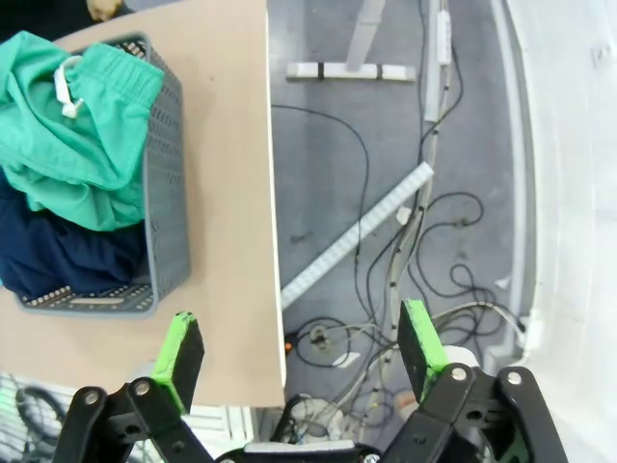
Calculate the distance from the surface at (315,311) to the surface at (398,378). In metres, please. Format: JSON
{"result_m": 0.435}

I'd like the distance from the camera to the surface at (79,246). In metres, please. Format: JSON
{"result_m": 0.348}

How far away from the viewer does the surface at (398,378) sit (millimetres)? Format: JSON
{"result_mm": 1245}

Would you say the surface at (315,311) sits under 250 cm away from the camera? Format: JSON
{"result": true}

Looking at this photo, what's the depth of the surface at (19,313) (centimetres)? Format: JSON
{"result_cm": 45.2}

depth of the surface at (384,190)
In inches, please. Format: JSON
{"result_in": 44.3}

